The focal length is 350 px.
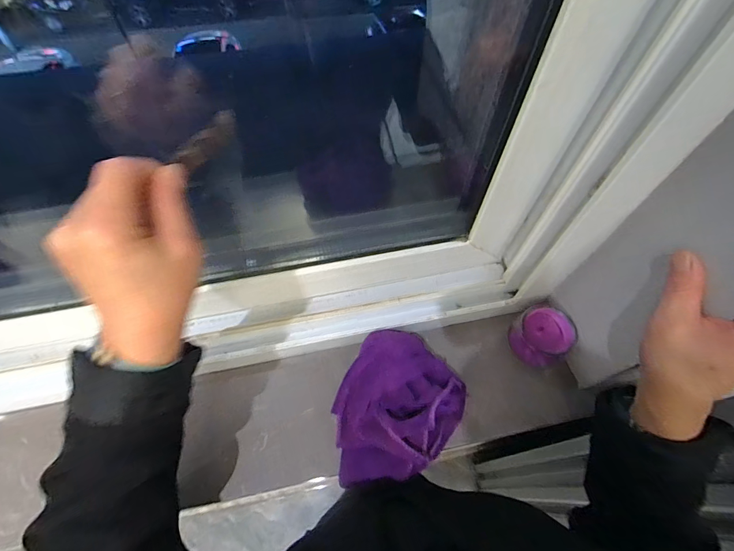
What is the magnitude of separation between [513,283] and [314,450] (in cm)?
29.2

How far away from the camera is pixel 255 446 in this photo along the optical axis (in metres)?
0.37

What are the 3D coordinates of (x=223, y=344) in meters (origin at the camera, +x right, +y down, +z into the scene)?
(-0.165, 0.080, 0.407)

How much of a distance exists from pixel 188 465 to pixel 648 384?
1.360 feet

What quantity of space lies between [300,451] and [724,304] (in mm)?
374

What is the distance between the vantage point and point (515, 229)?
15.49 inches

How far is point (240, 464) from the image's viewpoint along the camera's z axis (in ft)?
1.19

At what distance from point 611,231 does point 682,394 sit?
0.450 feet

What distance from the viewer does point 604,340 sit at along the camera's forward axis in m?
0.34

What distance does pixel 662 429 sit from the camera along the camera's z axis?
0.896 feet

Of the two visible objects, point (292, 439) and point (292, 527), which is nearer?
point (292, 439)

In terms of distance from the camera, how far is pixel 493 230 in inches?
15.20

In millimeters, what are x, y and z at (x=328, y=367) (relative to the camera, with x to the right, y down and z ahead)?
(-44, 105, 404)

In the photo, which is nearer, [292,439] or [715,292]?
[715,292]

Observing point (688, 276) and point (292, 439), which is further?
point (292, 439)

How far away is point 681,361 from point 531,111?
0.20 metres

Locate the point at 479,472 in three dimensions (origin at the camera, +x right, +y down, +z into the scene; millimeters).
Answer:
(392, 686, 1231)

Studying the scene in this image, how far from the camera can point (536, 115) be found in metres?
0.26

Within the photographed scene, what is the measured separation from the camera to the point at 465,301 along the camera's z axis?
440 millimetres

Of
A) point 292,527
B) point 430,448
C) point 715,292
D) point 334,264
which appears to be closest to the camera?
point 715,292

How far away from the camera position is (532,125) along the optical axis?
0.27 meters

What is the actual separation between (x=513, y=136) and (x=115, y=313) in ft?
0.99

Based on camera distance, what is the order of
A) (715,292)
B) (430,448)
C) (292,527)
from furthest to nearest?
(292,527) → (430,448) → (715,292)
